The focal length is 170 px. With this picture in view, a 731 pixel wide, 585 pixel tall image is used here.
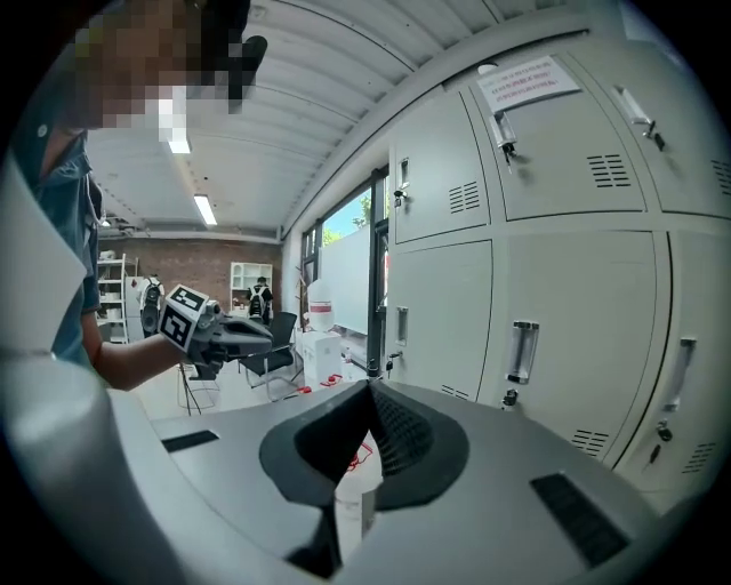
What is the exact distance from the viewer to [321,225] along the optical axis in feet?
10.411

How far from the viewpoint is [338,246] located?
2575mm

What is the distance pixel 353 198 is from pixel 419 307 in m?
2.310

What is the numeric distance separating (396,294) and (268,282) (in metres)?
4.445

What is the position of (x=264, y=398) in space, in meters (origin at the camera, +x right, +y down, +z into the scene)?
(-1.251, 1.250, 1.703)

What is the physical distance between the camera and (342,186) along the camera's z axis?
2.092 m

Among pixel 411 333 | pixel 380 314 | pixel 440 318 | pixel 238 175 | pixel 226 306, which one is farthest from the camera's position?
pixel 226 306

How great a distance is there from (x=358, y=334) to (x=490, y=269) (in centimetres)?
213.4

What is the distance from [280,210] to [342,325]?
2.851m

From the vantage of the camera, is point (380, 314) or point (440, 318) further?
point (380, 314)

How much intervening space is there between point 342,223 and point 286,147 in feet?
4.355

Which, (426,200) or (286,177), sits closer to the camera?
(426,200)

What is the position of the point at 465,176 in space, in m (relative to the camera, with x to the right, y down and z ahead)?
(0.222, -0.271, 0.324)

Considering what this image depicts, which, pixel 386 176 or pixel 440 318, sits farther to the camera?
pixel 386 176

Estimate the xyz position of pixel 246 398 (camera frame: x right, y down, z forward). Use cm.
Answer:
(-147.4, 125.3, 163.3)

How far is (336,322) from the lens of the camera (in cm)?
267.4

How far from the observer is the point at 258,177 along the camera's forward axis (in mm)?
2107

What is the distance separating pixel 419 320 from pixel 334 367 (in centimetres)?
143.6

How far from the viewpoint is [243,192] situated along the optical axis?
241.0 cm

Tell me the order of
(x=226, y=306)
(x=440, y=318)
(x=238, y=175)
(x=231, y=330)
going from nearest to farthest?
(x=231, y=330), (x=440, y=318), (x=238, y=175), (x=226, y=306)

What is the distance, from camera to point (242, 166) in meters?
1.771

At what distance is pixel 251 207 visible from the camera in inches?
116.88

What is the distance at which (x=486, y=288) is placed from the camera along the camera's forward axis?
0.305 metres
